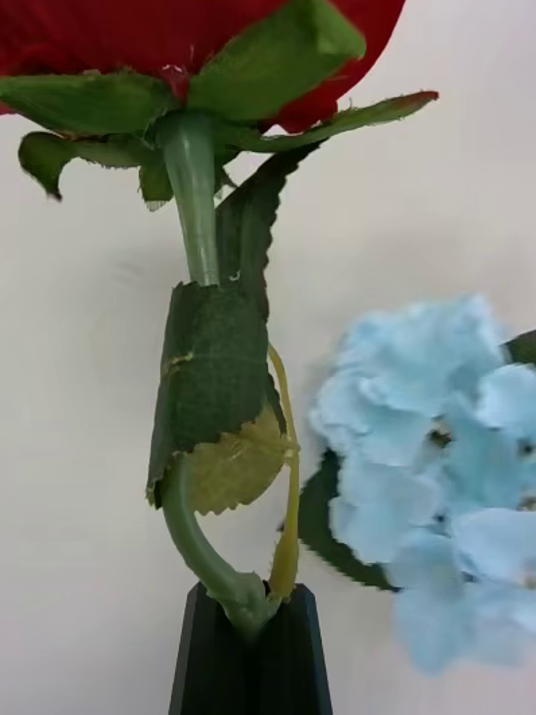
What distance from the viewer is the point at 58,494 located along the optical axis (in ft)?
0.725

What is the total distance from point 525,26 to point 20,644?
1.602 ft

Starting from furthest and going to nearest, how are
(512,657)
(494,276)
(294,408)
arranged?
(494,276) > (294,408) > (512,657)

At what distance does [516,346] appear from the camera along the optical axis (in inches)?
11.54

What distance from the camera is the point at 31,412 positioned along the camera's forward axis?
217 mm

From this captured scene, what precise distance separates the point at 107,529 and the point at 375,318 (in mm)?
174

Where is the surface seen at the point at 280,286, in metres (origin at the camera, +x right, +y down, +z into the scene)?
(0.007, -0.037, 0.273)

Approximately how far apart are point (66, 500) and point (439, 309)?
184mm

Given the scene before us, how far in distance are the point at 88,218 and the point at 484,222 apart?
25.2cm

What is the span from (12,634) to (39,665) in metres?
0.018

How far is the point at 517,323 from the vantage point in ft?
1.165

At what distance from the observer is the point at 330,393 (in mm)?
257

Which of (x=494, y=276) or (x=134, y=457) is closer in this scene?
(x=134, y=457)

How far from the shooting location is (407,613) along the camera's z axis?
22.3cm

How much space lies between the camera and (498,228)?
1.154ft

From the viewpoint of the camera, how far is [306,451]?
27.7 cm

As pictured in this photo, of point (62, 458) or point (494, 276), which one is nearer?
point (62, 458)

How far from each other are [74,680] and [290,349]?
6.87 inches

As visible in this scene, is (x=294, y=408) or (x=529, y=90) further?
(x=529, y=90)

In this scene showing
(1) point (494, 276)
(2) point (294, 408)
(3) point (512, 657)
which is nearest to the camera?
(3) point (512, 657)

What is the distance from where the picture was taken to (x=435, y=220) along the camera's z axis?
32.6cm

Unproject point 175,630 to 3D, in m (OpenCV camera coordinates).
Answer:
(-0.042, 0.124, 0.242)

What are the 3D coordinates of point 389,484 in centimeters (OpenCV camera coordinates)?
(5.0, 5.2, 22.0)
